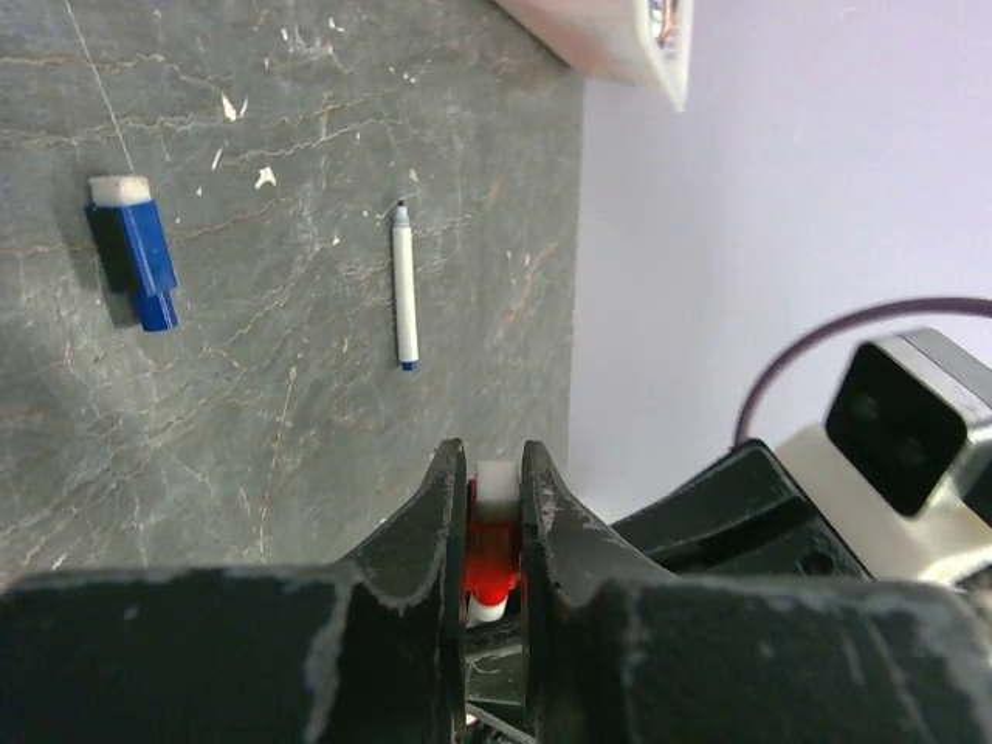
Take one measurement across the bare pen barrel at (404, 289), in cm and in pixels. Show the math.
True size ~ 8.4 cm
Opposite edges: (400, 202), (409, 371)
Size in the image = sqrt((409 - 400)**2 + (371 - 202)**2) = 169 px
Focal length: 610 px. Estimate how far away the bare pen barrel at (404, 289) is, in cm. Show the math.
Depth = focal length * true size / size in the image = 610 * 8.4 / 169 = 30.3 cm
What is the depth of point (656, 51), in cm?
36.9
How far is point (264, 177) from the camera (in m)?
0.210
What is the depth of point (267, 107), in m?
0.209
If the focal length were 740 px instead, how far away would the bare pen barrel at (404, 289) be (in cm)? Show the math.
Depth = focal length * true size / size in the image = 740 * 8.4 / 169 = 36.8 cm
